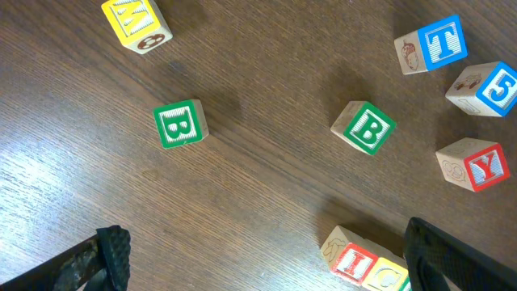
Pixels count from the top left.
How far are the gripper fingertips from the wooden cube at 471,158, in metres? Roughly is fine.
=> 0.20 m in a straight line.
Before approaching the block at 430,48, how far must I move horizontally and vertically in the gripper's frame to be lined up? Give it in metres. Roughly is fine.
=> You'd move 0.12 m right and 0.05 m up.
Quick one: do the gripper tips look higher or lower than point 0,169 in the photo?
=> The gripper tips are lower in the photo.
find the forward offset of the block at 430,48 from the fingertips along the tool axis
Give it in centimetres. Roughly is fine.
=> I'd say 13 cm.
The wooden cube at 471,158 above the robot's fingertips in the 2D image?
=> Yes.
